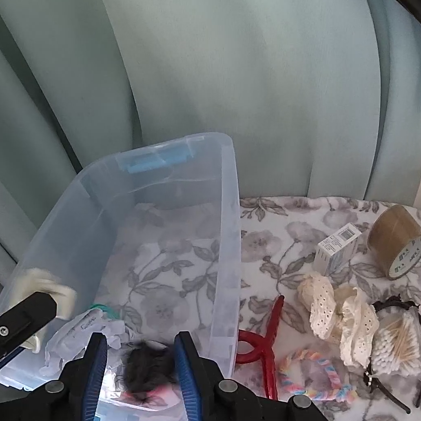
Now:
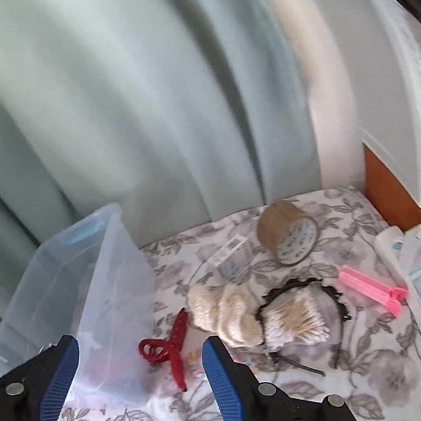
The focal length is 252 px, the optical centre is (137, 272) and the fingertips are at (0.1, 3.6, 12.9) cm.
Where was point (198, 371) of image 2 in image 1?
[293, 385]
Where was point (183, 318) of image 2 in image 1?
[279, 309]
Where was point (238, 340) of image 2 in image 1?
[354, 358]
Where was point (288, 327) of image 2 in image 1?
[397, 354]
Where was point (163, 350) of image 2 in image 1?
[257, 348]
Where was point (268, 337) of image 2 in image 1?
[375, 359]
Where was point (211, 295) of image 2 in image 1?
[333, 294]
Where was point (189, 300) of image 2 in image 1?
[302, 291]
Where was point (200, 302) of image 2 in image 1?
[326, 300]
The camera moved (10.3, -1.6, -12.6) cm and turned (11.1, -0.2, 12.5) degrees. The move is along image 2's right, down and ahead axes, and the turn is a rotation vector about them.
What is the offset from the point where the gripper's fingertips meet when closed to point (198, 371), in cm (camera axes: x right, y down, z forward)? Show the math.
In image 1: (293, 385)
Lens distortion: too large to triangulate
Depth ≈ 30.2 cm
Right of the camera ≈ 7.9 cm
Down from the camera ≈ 12.8 cm
Offset = (right, down, depth) - fingertips = (7.9, 12.8, 30.2) - (0.1, 3.6, 12.9) = (7.8, 9.2, 17.3) cm
Between the fingers? no
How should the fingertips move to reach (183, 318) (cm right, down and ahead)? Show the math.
In image 1: (279, 309)
Lens distortion: too large to triangulate
Depth ≈ 36.5 cm
Right of the camera ≈ 6.9 cm
Down from the camera ≈ 6.9 cm
Offset = (right, down, depth) - fingertips = (6.9, 6.9, 36.5) - (0.1, 3.6, 12.9) = (6.8, 3.3, 23.6) cm
Between the fingers? no
